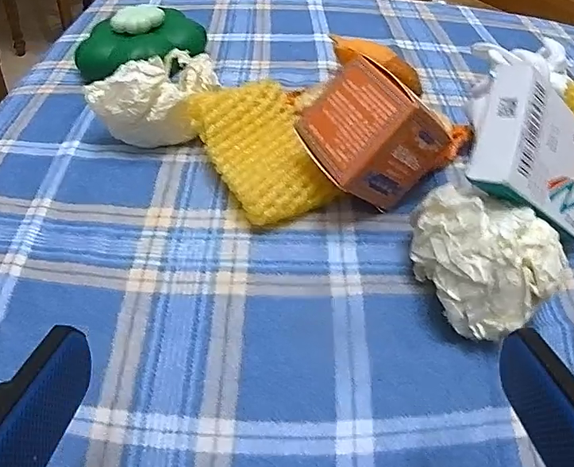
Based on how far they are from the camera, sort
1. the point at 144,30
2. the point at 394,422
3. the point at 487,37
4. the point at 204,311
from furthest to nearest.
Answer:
1. the point at 487,37
2. the point at 144,30
3. the point at 204,311
4. the point at 394,422

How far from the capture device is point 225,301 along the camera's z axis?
0.195 meters

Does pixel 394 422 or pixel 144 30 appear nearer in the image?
pixel 394 422

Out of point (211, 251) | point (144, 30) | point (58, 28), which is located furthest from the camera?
point (58, 28)

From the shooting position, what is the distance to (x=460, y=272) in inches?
6.57

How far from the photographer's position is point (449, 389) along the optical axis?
168mm

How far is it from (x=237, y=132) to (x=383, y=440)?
155mm

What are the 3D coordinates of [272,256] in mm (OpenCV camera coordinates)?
(-6, 10, 212)

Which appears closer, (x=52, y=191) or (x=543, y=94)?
(x=543, y=94)

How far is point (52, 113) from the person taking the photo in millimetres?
284

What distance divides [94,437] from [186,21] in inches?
11.05

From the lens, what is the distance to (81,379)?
0.344 ft

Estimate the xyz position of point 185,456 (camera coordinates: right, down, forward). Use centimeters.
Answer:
(-3.4, 7.6, 15.1)

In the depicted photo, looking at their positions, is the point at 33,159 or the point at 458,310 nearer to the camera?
the point at 458,310

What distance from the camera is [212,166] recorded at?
251 mm

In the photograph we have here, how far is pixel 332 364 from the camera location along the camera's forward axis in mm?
177

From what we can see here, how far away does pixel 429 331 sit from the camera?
18.6 cm

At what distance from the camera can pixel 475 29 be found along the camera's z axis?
392 millimetres

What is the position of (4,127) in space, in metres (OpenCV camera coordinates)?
(-0.184, -0.064, 0.273)

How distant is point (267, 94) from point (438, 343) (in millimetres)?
150

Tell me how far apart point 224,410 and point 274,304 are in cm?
4.9

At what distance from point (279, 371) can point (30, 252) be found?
0.421 ft

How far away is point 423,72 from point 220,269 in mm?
219
